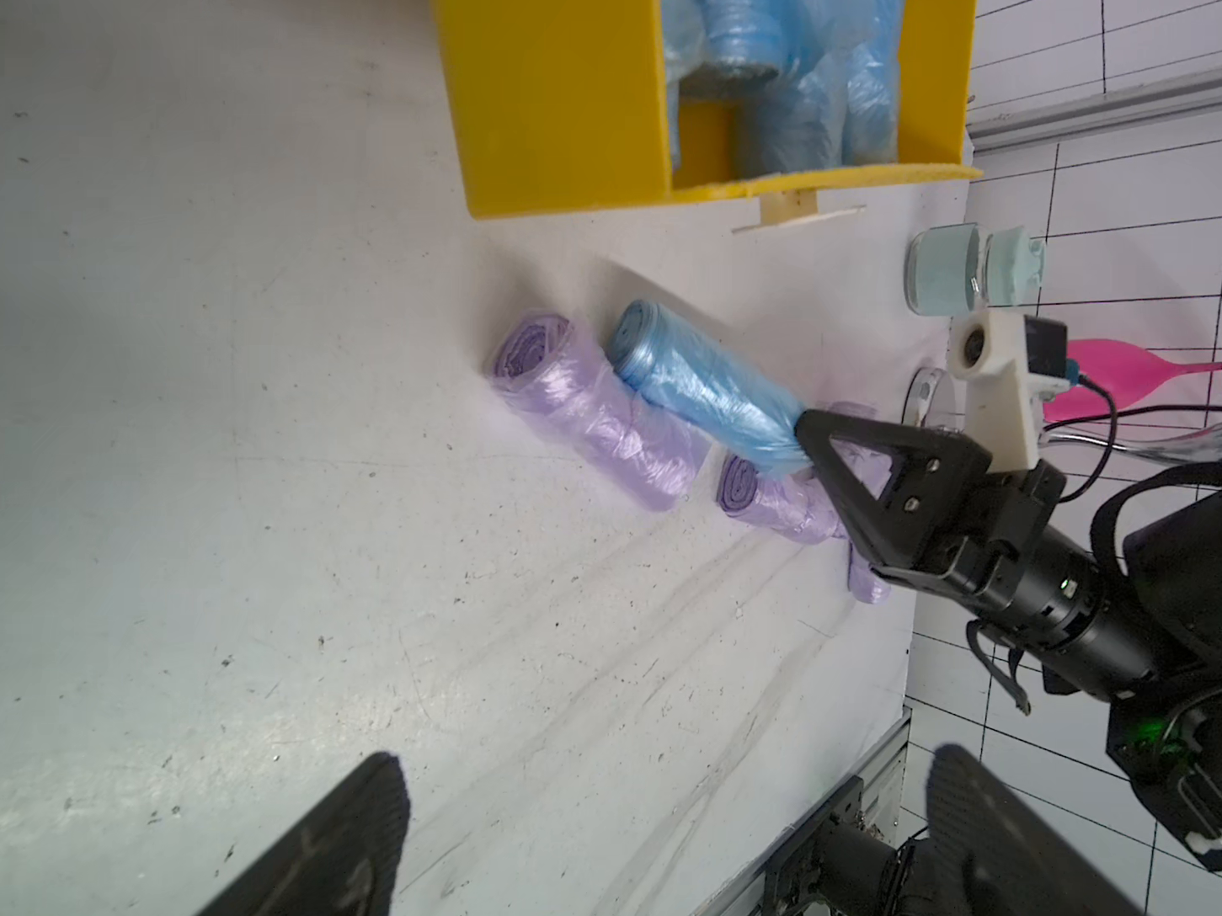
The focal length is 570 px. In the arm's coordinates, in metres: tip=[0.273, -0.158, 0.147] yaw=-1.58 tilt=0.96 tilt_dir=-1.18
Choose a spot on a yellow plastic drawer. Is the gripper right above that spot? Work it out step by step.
Yellow plastic drawer: pixel (543, 10)
Spot straight below the gripper: (312, 587)
Offset right in the image ≈ 0.002 m
Offset up in the image ≈ 0.117 m
Image right, in the arm's axes = (cos(yaw), sin(yaw)) = (cos(-1.58), sin(-1.58)) = (-0.009, -1.000)
Image up, in the arm's axes = (-sin(yaw), cos(yaw)) = (1.000, -0.009)
Move = offset right × image right + offset up × image up = 0.002 × (-0.009, -1.000) + 0.117 × (1.000, -0.009) = (0.117, -0.003) m
Target = tip + move = (0.273, -0.158) + (0.117, -0.003) = (0.390, -0.161) m
Length of the move = √(0.117² + (-0.003)²) = 0.117 m
Lined up (within 0.02 m)? 0.117 ≥ 0.02, so no
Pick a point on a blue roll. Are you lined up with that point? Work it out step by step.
Blue roll: pixel (672, 364)
Spot straight below the gripper: (312, 587)
Offset right in the image ≈ 0.129 m
Offset up in the image ≈ 0.061 m
Image right, in the arm's axes = (cos(yaw), sin(yaw)) = (cos(-1.58), sin(-1.58)) = (-0.009, -1.000)
Image up, in the arm's axes = (-sin(yaw), cos(yaw)) = (1.000, -0.009)
Move = offset right × image right + offset up × image up = 0.129 × (-0.009, -1.000) + 0.061 × (1.000, -0.009) = (0.060, -0.130) m
Target = tip + move = (0.273, -0.158) + (0.060, -0.130) = (0.333, -0.288) m
Length of the move = √(0.060² + (-0.130)²) = 0.143 m
Lined up (within 0.02 m)? 0.143 ≥ 0.02, so no
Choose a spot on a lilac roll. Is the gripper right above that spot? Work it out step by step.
Lilac roll: pixel (554, 378)
Spot straight below the gripper: (312, 587)
Offset right in the image ≈ 0.071 m
Offset up in the image ≈ 0.058 m
Image right, in the arm's axes = (cos(yaw), sin(yaw)) = (cos(-1.58), sin(-1.58)) = (-0.009, -1.000)
Image up, in the arm's axes = (-sin(yaw), cos(yaw)) = (1.000, -0.009)
Move = offset right × image right + offset up × image up = 0.071 × (-0.009, -1.000) + 0.058 × (1.000, -0.009) = (0.057, -0.072) m
Target = tip + move = (0.273, -0.158) + (0.057, -0.072) = (0.330, -0.230) m
Length of the move = √(0.057² + (-0.072)²) = 0.092 m
Lined up (within 0.02 m)? 0.092 ≥ 0.02, so no
